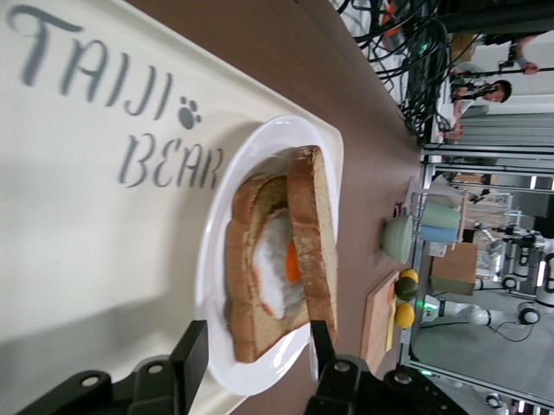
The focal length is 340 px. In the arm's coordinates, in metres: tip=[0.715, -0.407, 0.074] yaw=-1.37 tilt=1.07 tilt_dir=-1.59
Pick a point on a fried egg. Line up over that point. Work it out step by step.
Fried egg: pixel (275, 265)
Spot straight below the gripper: (150, 299)
Offset right in the picture ≈ 0.077 m
Offset up in the picture ≈ -0.001 m
Picture right, in the arm's axes = (cos(yaw), sin(yaw)) = (cos(-1.37), sin(-1.37)) = (0.199, -0.980)
Picture up, in the arm's axes = (-sin(yaw), cos(yaw)) = (0.980, 0.199)
Move = offset right × picture right + offset up × picture up = 0.077 × (0.199, -0.980) + (-0.001) × (0.980, 0.199) = (0.014, -0.076) m
Target = tip + move = (0.715, -0.407) + (0.014, -0.076) = (0.729, -0.483) m
Length of the move = √(0.014² + (-0.076)²) = 0.077 m
Lined up to begin with (within 0.02 m)? 0.077 ≥ 0.02, so no
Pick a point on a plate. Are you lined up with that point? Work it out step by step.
Plate: pixel (266, 150)
Spot straight below the gripper: (150, 299)
Offset right in the picture ≈ 0.100 m
Offset up in the picture ≈ 0.080 m
Picture right, in the arm's axes = (cos(yaw), sin(yaw)) = (cos(-1.37), sin(-1.37)) = (0.199, -0.980)
Picture up, in the arm's axes = (-sin(yaw), cos(yaw)) = (0.980, 0.199)
Move = offset right × picture right + offset up × picture up = 0.100 × (0.199, -0.980) + 0.080 × (0.980, 0.199) = (0.098, -0.082) m
Target = tip + move = (0.715, -0.407) + (0.098, -0.082) = (0.813, -0.489) m
Length of the move = √(0.098² + (-0.082)²) = 0.128 m
Lined up (within 0.02 m)? 0.128 ≥ 0.02, so no
